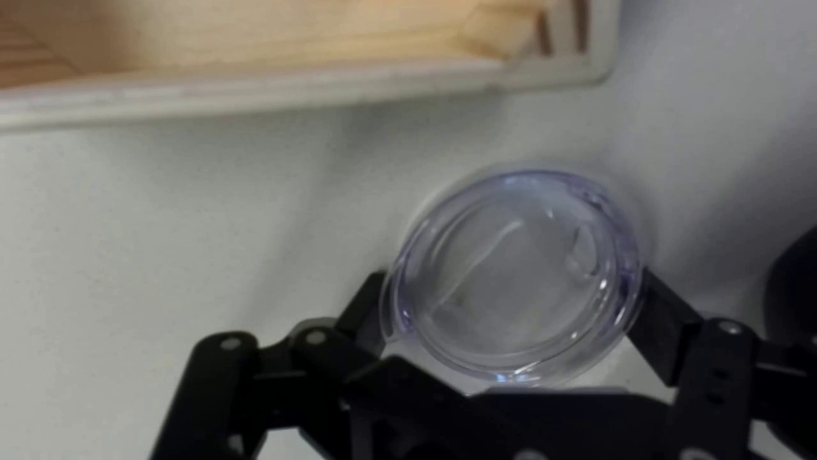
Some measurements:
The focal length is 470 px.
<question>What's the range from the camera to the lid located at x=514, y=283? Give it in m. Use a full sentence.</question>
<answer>The lid located at x=514, y=283 is at a depth of 0.159 m.</answer>
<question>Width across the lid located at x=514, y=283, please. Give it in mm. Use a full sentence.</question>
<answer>The lid located at x=514, y=283 is roughly 75 mm across.</answer>
